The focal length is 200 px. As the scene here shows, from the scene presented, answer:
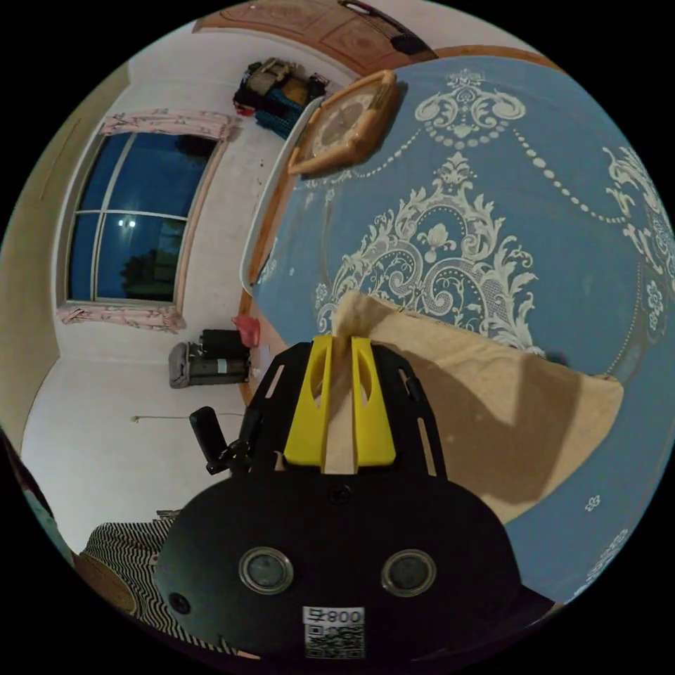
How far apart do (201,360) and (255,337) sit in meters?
0.903

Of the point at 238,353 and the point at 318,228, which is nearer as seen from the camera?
the point at 318,228

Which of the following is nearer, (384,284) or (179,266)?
(384,284)

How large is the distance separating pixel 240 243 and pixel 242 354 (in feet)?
5.302

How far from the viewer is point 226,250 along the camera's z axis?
7.647 ft

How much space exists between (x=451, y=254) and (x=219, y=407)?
2.939 metres

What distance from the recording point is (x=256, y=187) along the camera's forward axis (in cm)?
208.2

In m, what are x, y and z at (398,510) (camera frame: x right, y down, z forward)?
(0.016, 0.044, 0.041)

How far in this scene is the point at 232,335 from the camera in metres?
2.696

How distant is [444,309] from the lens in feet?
0.810

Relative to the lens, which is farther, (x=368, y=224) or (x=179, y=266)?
(x=179, y=266)

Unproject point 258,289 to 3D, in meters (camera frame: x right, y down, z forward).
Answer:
(-0.338, -0.234, 0.770)

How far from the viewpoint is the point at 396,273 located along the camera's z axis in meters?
0.306

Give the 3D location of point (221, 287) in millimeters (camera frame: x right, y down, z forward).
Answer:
(-1728, -853, 2548)

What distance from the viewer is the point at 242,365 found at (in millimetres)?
2804

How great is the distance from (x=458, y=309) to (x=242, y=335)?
260.7 cm

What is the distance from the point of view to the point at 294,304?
55.1cm

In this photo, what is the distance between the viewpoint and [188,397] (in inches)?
86.31

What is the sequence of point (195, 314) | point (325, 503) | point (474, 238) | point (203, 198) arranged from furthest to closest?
point (195, 314), point (203, 198), point (474, 238), point (325, 503)

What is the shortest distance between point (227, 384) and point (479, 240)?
3328 millimetres

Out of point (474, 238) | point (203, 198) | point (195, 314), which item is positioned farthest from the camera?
point (195, 314)

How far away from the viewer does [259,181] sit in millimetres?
2051

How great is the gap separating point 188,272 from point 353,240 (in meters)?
2.922
